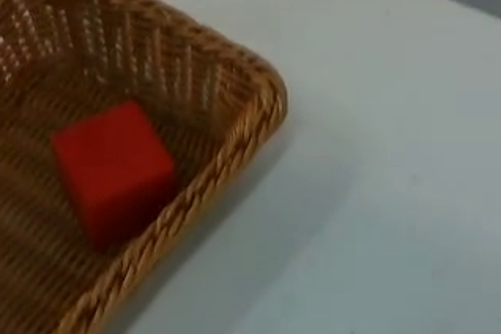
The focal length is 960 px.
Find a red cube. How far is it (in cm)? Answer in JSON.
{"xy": [115, 166], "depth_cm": 49.3}
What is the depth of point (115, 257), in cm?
52.3
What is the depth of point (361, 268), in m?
0.53
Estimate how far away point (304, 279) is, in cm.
53.1
